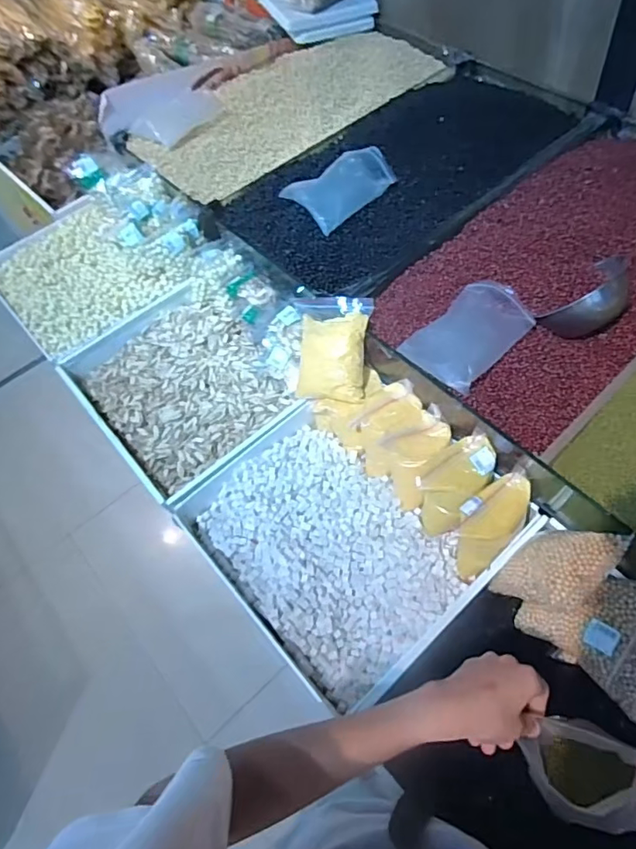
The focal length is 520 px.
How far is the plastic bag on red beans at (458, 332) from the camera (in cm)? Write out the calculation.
Edges: (427, 373), (513, 290)
True size: about 18.9 cm
Apparent size = sqrt((513 - 427)^2 + (373 - 290)^2) = 120 px
Distance from the camera = focal length * true size / apparent size = 520 * 18.9 / 120 = 81.9 cm
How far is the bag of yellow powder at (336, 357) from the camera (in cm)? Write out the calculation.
Edges: (347, 311), (347, 403)
True size: about 15.5 cm
Apparent size = 403 - 311 = 92 px
Distance from the camera = focal length * true size / apparent size = 520 * 15.5 / 92 = 87.6 cm
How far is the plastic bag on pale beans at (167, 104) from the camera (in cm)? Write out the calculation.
Edges: (99, 126), (216, 98)
True size: about 27.7 cm
Apparent size = sqrt((216 - 99)^2 + (126 - 98)^2) = 120 px
Distance from the camera = focal length * true size / apparent size = 520 * 27.7 / 120 = 120.0 cm
